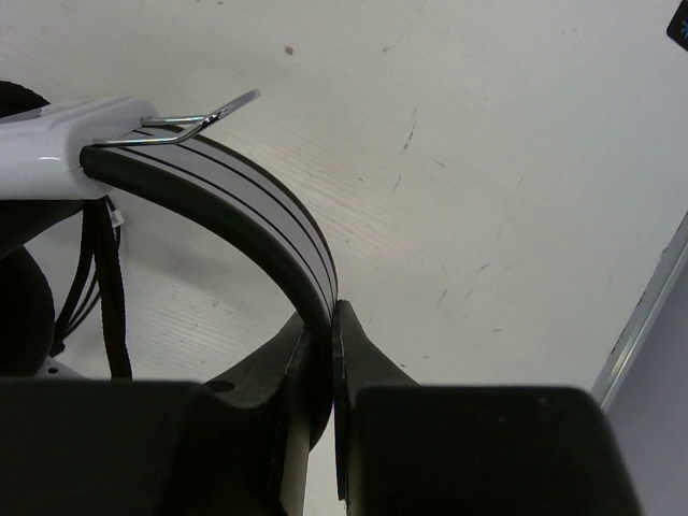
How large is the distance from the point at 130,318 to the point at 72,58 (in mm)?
185

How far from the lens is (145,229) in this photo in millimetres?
308

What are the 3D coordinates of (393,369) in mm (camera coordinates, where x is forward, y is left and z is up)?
(87, -10, -22)

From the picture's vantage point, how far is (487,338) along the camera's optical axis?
37.7cm

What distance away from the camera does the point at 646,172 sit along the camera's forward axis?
382 millimetres

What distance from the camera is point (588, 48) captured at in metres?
0.352

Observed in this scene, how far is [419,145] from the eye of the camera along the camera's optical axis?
33.8 centimetres

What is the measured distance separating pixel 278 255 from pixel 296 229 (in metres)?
0.017

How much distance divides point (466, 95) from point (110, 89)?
0.874 ft

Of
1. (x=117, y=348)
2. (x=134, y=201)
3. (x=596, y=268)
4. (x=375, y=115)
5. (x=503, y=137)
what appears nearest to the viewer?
(x=117, y=348)

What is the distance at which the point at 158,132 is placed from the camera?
0.109 m

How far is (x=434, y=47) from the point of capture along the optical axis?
0.328 m

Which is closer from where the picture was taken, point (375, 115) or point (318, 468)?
point (318, 468)

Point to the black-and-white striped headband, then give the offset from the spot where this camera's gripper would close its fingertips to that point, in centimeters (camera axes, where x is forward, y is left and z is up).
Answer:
(230, 188), offset (-4.3, 2.2, 3.6)

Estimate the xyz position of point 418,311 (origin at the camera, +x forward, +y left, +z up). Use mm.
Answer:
(360, -63, -40)

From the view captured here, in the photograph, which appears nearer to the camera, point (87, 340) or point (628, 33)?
point (87, 340)

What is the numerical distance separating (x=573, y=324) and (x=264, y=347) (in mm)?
376

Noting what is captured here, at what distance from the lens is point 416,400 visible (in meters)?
0.033
